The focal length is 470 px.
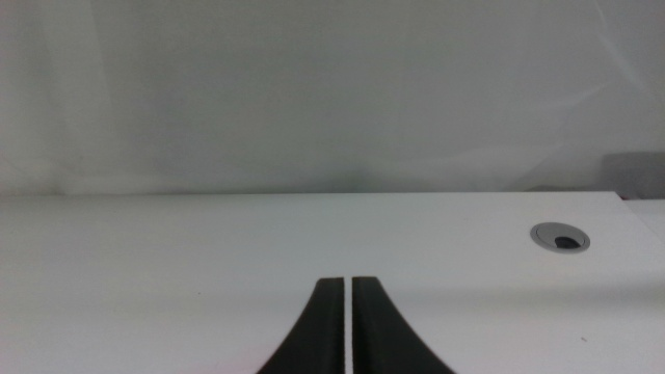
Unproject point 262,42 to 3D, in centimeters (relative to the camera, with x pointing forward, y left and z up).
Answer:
(52.7, 7.1, 16.5)

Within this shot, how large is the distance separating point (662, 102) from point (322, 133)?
430mm

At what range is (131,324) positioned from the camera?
1.305ft

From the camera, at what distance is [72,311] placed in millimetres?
413

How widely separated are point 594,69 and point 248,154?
0.43 meters

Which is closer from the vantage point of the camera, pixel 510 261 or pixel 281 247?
pixel 510 261

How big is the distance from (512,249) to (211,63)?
15.10 inches

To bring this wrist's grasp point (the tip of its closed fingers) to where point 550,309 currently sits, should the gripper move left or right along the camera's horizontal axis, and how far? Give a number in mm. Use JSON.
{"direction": "right", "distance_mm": 183}

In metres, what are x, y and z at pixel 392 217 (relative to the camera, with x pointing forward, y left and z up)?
(0.539, -0.077, -0.033)

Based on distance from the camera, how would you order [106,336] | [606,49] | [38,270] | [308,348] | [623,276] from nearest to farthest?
[308,348] → [106,336] → [623,276] → [38,270] → [606,49]

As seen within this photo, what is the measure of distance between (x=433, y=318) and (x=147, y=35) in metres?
0.42

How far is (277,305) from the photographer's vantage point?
415 millimetres

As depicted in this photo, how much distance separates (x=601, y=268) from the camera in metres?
0.45

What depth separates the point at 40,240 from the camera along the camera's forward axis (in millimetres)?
514

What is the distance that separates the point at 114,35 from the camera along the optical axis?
0.52m

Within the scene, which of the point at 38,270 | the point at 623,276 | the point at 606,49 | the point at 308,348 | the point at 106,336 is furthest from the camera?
the point at 606,49

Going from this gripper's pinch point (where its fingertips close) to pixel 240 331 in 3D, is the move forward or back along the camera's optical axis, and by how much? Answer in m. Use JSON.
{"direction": "forward", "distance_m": 0.270}

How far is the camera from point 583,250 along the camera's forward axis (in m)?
0.47

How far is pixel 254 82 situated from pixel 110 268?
0.833ft

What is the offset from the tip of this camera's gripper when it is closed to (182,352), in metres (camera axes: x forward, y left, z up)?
(0.251, 0.120, -0.096)

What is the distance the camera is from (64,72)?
1.749 feet

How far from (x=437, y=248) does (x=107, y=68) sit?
16.36 inches

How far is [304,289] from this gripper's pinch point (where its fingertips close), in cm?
32.3

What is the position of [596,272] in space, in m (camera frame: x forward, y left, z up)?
(0.442, -0.254, -0.078)

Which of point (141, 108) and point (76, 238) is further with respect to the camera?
point (141, 108)

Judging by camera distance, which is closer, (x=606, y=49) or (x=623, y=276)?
(x=623, y=276)

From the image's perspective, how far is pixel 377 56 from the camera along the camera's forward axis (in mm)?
539
